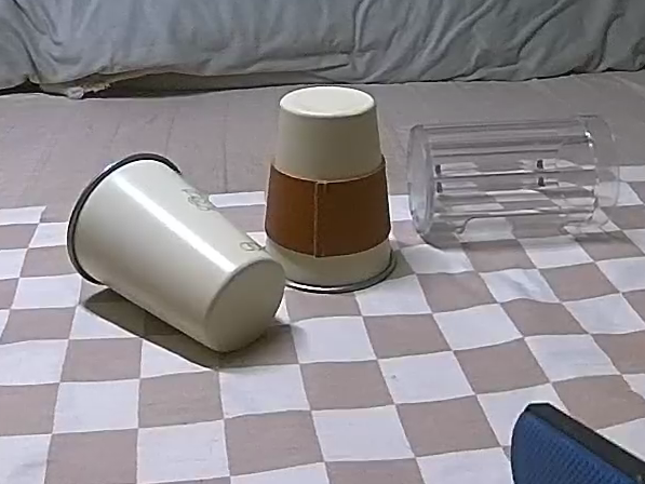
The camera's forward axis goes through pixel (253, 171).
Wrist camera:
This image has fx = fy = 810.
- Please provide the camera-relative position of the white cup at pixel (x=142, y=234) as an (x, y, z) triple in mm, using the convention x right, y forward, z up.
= (-55, 421, -7)
